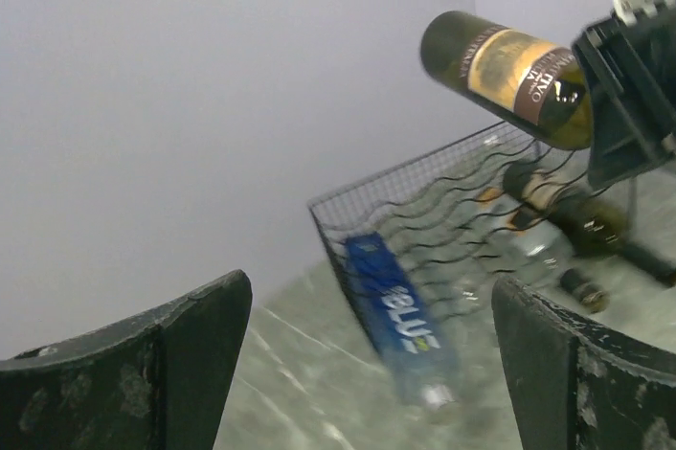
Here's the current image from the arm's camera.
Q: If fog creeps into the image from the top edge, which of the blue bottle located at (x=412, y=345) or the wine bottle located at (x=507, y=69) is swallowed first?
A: the wine bottle
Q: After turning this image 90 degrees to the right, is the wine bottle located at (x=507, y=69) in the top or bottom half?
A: bottom
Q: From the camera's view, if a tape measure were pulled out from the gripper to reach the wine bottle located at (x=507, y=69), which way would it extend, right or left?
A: right
